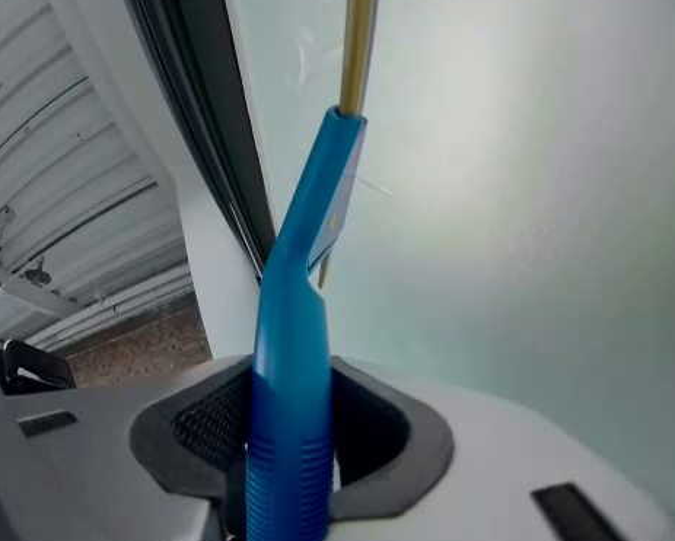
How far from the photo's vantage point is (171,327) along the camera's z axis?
1.629m

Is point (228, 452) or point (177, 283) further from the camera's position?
point (177, 283)

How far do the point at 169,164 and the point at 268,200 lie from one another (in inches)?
32.75

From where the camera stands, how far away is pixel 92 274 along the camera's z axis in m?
1.275

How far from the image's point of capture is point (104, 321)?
133.9cm

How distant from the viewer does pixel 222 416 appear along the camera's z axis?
6.5cm

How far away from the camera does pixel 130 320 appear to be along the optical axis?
61.56 inches

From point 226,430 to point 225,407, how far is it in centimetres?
1.1

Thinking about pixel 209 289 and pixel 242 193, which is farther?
pixel 209 289

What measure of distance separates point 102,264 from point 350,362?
236.3 centimetres

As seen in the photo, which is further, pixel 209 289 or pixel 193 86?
pixel 209 289

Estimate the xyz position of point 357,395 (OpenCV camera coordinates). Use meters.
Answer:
(0.009, 0.046, 0.077)

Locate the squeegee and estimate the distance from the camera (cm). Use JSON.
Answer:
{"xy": [292, 369], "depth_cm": 8.0}

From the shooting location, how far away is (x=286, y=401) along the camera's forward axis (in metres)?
0.075

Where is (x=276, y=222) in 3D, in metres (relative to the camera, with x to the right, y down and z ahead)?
(-0.153, -0.122, 0.530)

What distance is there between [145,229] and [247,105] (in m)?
1.740

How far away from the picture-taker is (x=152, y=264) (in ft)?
5.219

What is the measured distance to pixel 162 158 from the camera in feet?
2.541
